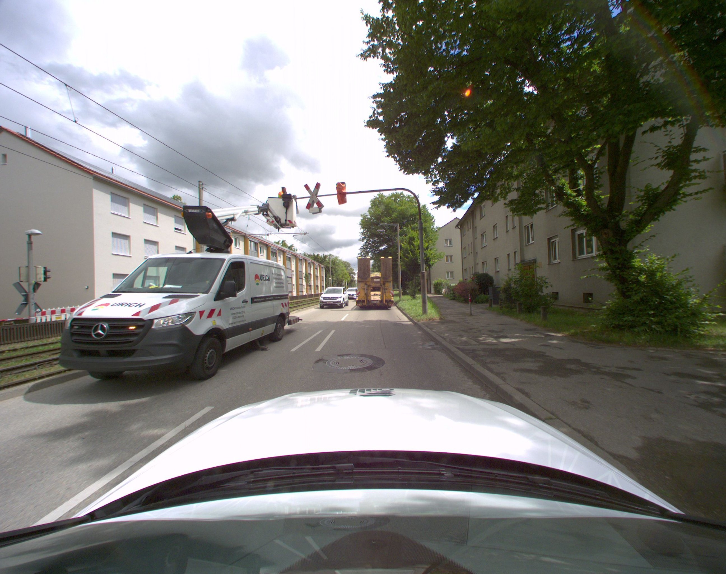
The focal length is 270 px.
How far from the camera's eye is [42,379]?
505 centimetres

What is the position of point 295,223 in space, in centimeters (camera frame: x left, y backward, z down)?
(336, -1249, -281)

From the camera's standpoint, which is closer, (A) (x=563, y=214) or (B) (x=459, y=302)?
(A) (x=563, y=214)

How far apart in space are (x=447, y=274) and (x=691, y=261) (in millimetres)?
36504

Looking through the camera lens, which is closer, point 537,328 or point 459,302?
point 537,328

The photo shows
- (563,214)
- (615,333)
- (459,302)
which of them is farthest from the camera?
(459,302)

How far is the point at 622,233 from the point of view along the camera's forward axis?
6484 millimetres

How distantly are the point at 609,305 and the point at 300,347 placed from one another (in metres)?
7.79

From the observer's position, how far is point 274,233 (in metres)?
21.1

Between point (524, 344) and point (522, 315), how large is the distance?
4.53m

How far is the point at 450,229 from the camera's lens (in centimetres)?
4394

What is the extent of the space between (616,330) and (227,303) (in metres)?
8.69

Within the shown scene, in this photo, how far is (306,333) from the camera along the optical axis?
9007 mm

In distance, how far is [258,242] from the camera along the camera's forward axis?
38.3 meters

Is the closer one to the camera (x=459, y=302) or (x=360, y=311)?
(x=360, y=311)

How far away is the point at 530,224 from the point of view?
52.3ft

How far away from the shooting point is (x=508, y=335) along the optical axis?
23.8 ft

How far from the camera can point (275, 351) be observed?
6485 millimetres

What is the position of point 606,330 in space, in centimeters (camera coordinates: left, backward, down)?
(-577, -659, 109)

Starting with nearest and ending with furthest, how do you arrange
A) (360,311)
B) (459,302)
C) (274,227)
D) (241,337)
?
(241,337) < (274,227) < (360,311) < (459,302)

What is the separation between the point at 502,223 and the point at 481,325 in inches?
529

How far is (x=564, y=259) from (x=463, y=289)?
7804mm

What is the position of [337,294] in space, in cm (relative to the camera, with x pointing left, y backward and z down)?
(226, -2002, 63)
